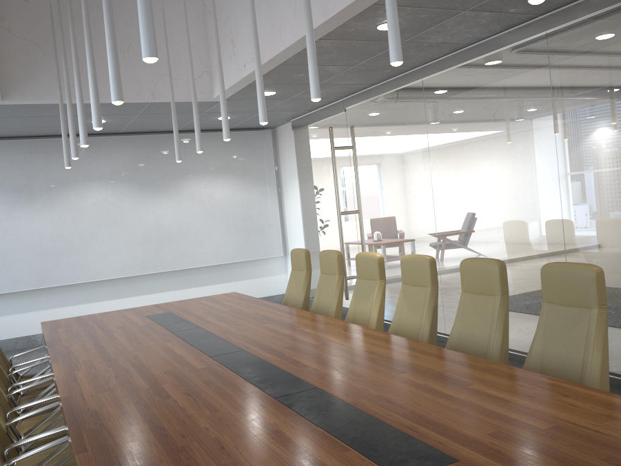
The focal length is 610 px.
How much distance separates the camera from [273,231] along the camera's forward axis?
470 inches

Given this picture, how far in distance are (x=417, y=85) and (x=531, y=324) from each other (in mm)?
3273

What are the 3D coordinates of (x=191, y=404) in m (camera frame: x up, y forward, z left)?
(-0.93, 3.34, 0.65)

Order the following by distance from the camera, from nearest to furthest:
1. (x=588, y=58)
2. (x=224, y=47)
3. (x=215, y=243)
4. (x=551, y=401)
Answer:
1. (x=551, y=401)
2. (x=588, y=58)
3. (x=224, y=47)
4. (x=215, y=243)

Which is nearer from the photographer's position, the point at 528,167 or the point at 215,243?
the point at 528,167

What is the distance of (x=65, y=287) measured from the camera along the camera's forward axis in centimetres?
1050

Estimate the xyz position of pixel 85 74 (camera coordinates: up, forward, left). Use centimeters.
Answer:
(199, 762, 282)

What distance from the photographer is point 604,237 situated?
5.52 metres

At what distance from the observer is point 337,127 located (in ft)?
32.0

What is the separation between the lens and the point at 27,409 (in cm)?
510

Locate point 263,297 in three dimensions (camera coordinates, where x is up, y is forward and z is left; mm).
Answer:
(-1268, 12062, 923)

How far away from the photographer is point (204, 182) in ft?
37.2

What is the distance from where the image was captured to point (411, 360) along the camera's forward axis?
149 inches

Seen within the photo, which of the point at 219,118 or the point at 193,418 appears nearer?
the point at 193,418

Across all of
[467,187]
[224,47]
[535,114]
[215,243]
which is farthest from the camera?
[215,243]

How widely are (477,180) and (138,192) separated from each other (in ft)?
20.7

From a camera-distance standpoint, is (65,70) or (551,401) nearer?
(551,401)

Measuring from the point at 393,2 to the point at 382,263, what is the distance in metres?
2.90

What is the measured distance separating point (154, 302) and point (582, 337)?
877 cm

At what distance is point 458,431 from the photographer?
103 inches

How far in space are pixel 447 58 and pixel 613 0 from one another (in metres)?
2.20

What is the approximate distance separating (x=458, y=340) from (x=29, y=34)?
6.18m

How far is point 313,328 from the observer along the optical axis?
16.6 ft
